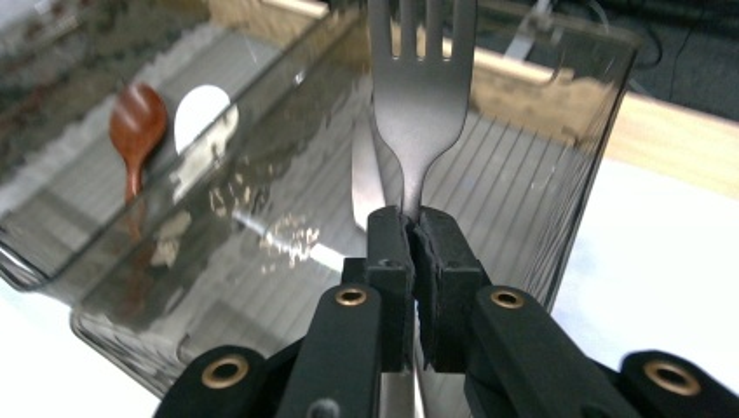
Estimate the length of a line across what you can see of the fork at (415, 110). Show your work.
True span ~ 2.0 cm
Edge pixels: (375, 110), (466, 110)
Span in pixels = 466 - 375 = 91 px
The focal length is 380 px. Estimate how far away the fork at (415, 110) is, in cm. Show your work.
Depth = focal length * true span / span in pixels = 380 * 2.0 / 91 = 8.4 cm
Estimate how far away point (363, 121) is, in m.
0.282
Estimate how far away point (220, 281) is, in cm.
22.4
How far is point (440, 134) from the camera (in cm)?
8.4
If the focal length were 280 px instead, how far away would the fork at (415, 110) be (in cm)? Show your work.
Depth = focal length * true span / span in pixels = 280 * 2.0 / 91 = 6.2 cm
